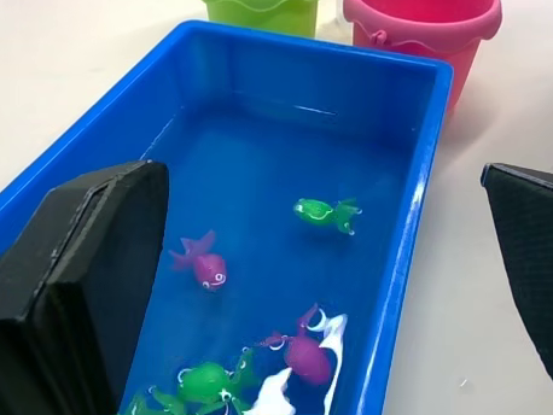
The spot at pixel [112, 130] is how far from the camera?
Around 28.4 cm.

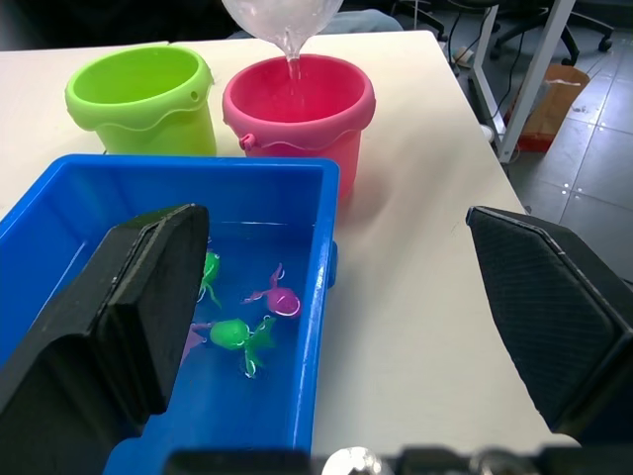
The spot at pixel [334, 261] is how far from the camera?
Around 27.2 cm.

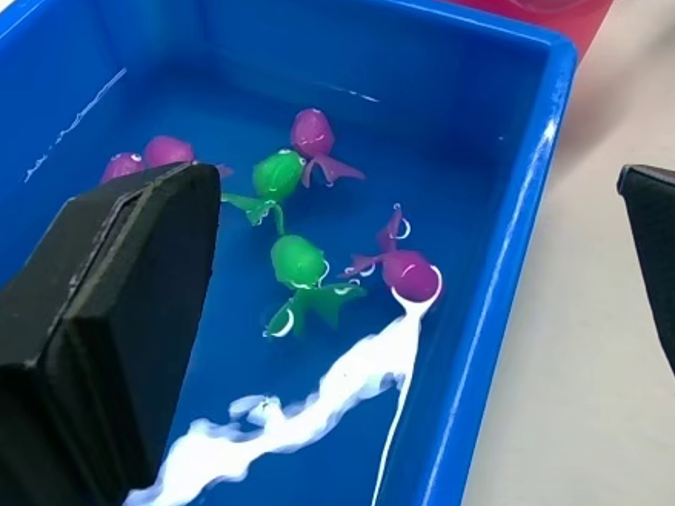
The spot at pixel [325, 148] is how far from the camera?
Around 25.2 cm.

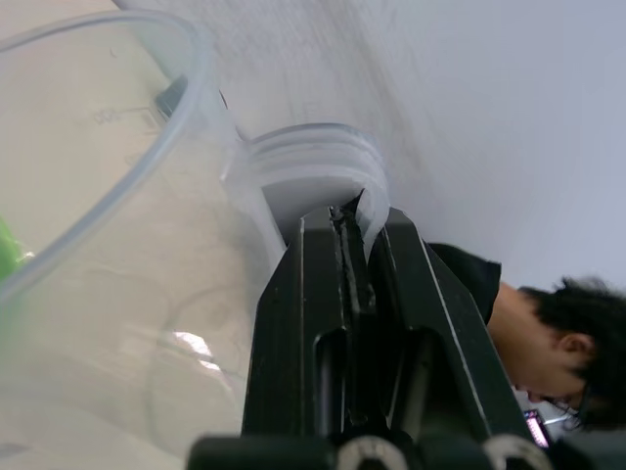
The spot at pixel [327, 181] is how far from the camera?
Around 8.2 cm.

